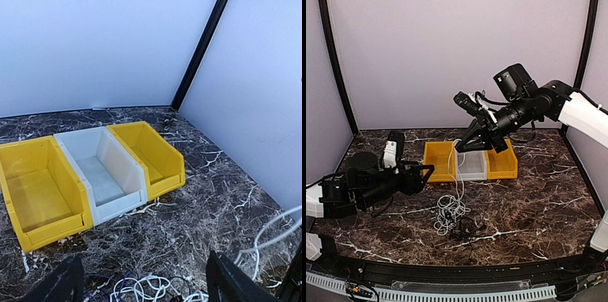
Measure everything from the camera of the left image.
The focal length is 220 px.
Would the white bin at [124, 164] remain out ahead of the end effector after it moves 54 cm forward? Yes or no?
no
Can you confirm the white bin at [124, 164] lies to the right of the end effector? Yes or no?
no
